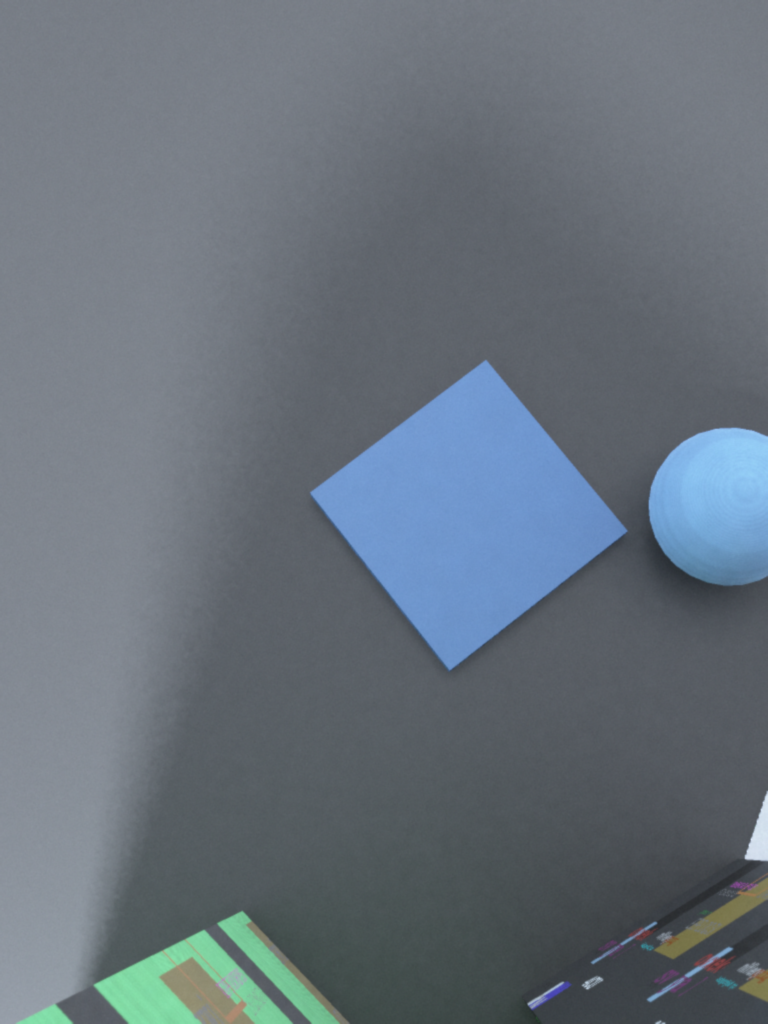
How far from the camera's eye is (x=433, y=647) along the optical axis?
1.175 ft

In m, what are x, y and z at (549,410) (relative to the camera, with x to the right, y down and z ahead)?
(0.040, -0.025, 0.374)

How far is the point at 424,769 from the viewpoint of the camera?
0.357 meters

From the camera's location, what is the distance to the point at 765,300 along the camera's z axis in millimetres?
380

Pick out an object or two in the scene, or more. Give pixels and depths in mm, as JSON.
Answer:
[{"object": "ball", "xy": [715, 506], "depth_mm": 334}]

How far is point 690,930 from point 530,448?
122mm

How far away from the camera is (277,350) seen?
1.241ft

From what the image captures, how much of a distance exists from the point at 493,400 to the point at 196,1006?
18.9cm

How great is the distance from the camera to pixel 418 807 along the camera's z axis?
13.98 inches

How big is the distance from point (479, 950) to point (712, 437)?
0.128 meters

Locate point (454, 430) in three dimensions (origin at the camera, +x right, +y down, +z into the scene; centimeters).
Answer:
(1.7, -2.0, 36.9)

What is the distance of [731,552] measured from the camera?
336 millimetres

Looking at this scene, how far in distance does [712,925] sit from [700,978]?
4.1 cm

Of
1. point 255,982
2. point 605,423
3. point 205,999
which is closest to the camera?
point 205,999

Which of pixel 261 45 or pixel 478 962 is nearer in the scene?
pixel 478 962

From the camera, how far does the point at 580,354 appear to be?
377 millimetres

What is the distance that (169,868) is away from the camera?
0.353m

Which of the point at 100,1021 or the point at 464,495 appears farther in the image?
the point at 464,495
